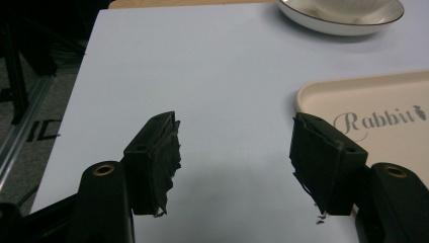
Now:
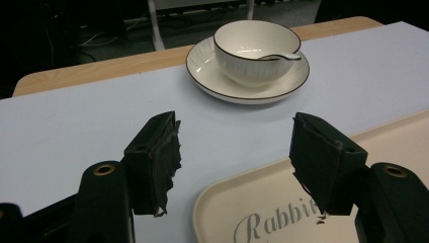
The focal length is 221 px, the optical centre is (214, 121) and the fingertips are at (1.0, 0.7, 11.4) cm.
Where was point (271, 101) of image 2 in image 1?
[363, 33]
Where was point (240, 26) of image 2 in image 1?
out of view
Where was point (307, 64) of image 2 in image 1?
[401, 4]
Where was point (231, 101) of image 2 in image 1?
[319, 31]
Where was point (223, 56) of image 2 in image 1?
out of view
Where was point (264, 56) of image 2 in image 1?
out of view
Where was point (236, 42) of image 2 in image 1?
out of view
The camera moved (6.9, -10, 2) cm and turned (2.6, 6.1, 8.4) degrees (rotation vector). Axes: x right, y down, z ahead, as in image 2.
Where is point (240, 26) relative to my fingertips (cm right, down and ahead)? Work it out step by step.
In image 1: out of view, so can't triangulate
Estimated depth ≈ 32.8 cm
Right of the camera = (x - centre x) · depth / focal length = (240 - 214) · 32.8 / 221 = 3.9 cm
Down from the camera = (y - centre y) · depth / focal length = (26 - 121) · 32.8 / 221 = -14.1 cm
Offset = (right, down, depth) - fingertips = (3.9, -14.1, 32.8) - (1.0, 0.7, 11.4) = (2.9, -14.8, 21.4) cm
Between the fingers? no
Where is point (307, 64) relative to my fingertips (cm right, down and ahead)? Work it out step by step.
In image 1: (401, 4)
Lens distortion: small
With the camera's turn undone = (401, 4) rotated by (-2.6, -6.1, -8.4) degrees = (344, 3)
Parallax in y = 3 - 64 = -61 px
Pixels from centre = 3 - 121 = -118 px
Depth = (focal length · move down - pixels from centre · move ahead) / parallax = (221 · (-10) - (-118) · 2) / (-61) = (-2210 - (-236)) / (-61) = -1974 / (-61) = 32.4 cm
Right of the camera ≈ 13.6 cm
Down from the camera ≈ -8.5 cm
Offset = (right, down, depth) - fingertips = (13.6, -8.5, 32.4) - (1.0, 0.7, 11.4) = (12.6, -9.2, 21.0) cm
Between the fingers? no
